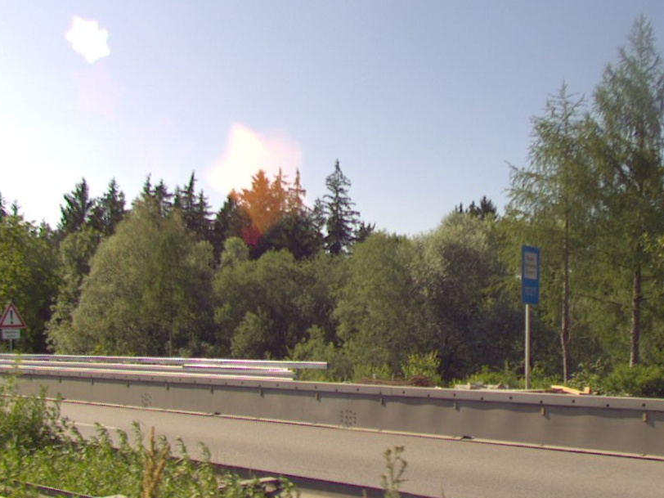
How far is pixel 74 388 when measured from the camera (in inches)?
785

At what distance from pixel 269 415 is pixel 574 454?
6.36 metres

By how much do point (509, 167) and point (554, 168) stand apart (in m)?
1.23

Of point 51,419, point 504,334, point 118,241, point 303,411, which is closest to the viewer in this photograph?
point 303,411

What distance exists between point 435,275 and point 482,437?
28.7 meters

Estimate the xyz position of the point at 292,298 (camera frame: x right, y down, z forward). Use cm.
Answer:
(-252, 311, 5156)

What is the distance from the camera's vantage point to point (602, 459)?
34.0ft

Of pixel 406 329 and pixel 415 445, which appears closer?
pixel 415 445

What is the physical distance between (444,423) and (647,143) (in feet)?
45.8

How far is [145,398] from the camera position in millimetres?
18024

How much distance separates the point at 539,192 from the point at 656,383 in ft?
18.8

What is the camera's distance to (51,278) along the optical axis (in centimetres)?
4350

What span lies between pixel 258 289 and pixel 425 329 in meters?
14.8

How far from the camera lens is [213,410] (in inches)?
645

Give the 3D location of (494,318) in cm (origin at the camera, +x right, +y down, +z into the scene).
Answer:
(789, 333, 3948)

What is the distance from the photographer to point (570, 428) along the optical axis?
1124cm

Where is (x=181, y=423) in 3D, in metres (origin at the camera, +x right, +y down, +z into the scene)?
(-2.86, 3.22, 15.25)

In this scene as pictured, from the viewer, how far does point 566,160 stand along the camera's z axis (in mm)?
21382

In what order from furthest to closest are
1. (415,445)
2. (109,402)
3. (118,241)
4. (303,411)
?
(118,241) > (109,402) > (303,411) > (415,445)

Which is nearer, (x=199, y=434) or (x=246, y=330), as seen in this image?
(x=199, y=434)

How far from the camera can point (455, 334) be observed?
4061 cm

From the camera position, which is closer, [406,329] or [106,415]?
[106,415]

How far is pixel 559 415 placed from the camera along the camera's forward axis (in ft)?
37.2
